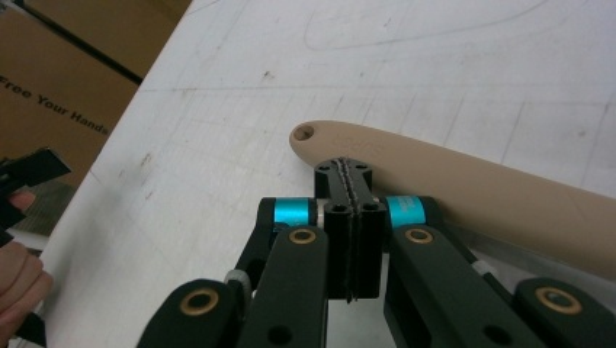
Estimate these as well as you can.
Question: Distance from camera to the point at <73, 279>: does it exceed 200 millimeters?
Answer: yes

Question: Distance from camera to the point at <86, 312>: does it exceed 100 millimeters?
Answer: yes

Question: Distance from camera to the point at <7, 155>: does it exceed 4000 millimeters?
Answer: no

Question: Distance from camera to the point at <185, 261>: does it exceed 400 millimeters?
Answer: no

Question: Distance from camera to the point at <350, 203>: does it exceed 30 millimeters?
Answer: yes

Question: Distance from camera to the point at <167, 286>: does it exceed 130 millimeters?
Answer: yes

